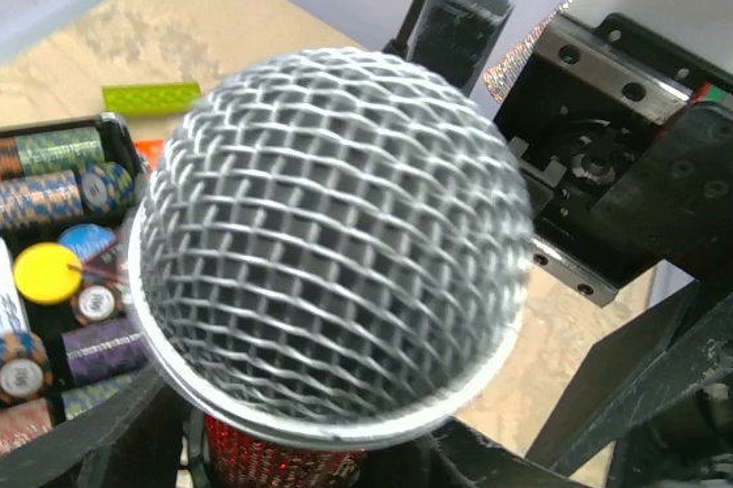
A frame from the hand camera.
[INFO] gap fingertips the glittery silver microphone located at (x=333, y=225): 3.3 inches.
